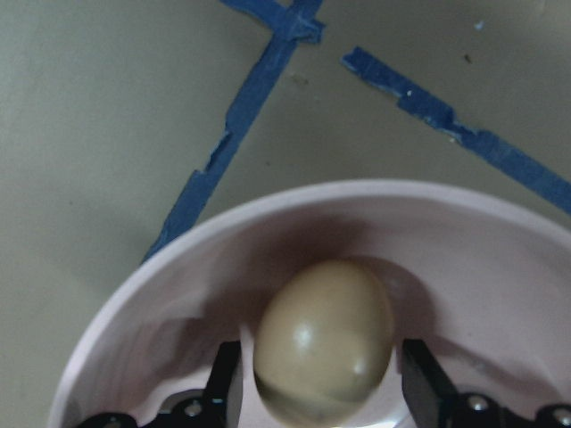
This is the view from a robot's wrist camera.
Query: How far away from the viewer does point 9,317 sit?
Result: Roughly 160 millimeters.
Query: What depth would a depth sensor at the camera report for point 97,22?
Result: It's 146 millimeters away.
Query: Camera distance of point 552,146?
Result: Around 150 millimeters.
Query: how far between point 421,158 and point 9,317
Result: About 169 millimeters, straight-line.
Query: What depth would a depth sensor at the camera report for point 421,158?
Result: Looks like 151 millimeters.
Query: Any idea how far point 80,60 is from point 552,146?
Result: Around 173 millimeters.
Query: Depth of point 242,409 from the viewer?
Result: Somewhere near 155 millimeters.
